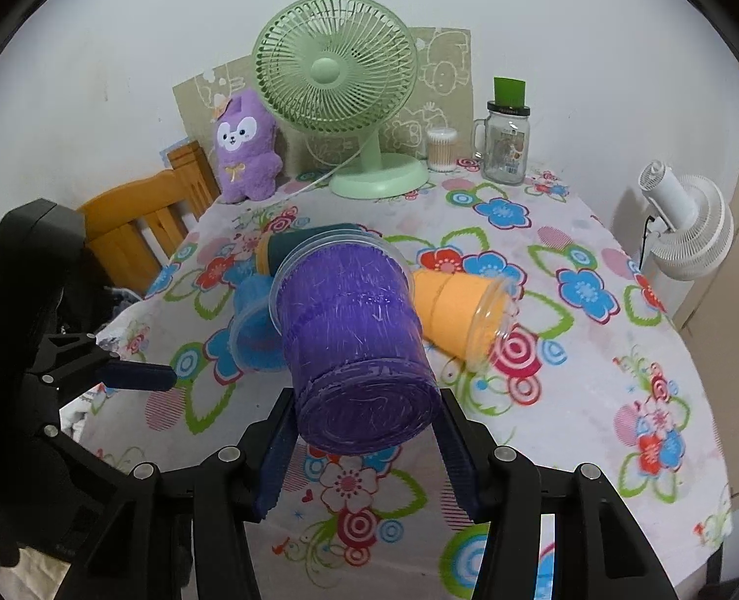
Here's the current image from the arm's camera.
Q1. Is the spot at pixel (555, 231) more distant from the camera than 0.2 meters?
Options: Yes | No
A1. Yes

